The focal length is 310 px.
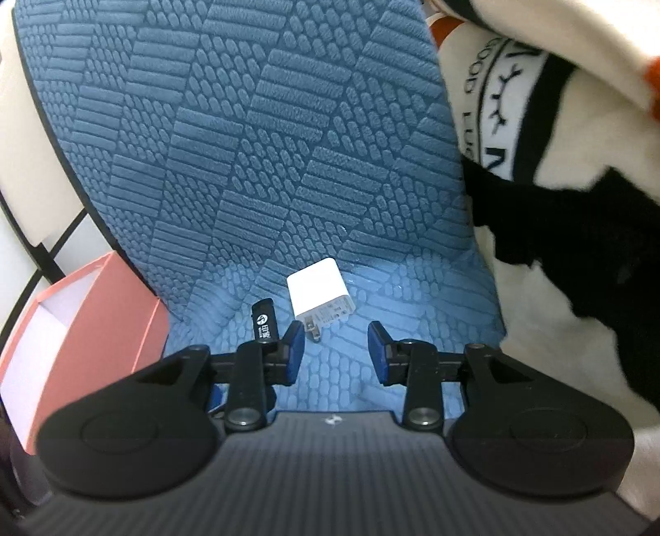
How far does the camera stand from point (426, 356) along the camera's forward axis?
0.283 feet

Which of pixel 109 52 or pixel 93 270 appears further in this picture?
pixel 93 270

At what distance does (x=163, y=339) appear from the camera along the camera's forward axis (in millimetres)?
335

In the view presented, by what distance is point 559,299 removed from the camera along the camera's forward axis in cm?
12.1

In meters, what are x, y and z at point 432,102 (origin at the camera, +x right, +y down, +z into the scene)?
(0.076, -0.120, 0.208)

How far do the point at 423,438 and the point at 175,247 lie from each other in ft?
1.065

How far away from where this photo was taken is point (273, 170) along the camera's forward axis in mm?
254

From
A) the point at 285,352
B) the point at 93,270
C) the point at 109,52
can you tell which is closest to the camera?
the point at 285,352

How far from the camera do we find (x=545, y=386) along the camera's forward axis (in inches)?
2.22

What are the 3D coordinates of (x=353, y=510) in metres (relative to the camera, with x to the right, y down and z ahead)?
(0.003, 0.038, 0.034)

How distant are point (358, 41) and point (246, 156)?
13.5 centimetres

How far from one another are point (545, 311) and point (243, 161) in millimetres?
253

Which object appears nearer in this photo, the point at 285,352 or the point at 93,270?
the point at 285,352

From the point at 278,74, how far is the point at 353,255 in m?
0.181

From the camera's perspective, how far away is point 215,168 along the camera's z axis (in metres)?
0.256

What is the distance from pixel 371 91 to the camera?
0.685 feet

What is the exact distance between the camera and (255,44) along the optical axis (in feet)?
0.631

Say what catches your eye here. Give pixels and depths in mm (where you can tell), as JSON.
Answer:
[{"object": "lighter", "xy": [263, 320]}, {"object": "adapter", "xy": [321, 294], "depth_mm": 254}, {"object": "box", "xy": [83, 330], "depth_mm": 220}]
